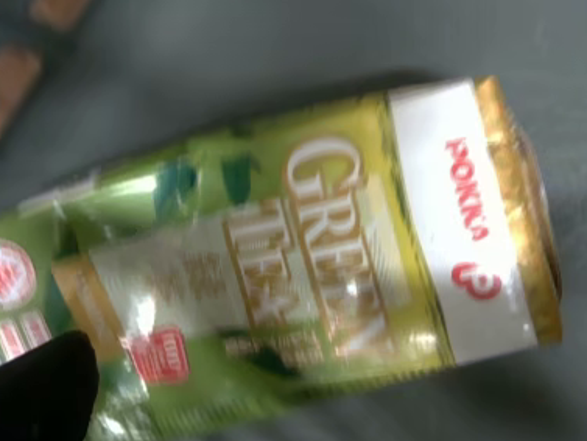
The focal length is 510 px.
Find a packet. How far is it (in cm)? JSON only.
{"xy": [304, 259], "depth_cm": 10.8}
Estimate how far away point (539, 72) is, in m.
0.133
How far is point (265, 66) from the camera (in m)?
0.144
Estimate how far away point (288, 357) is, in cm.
11.4
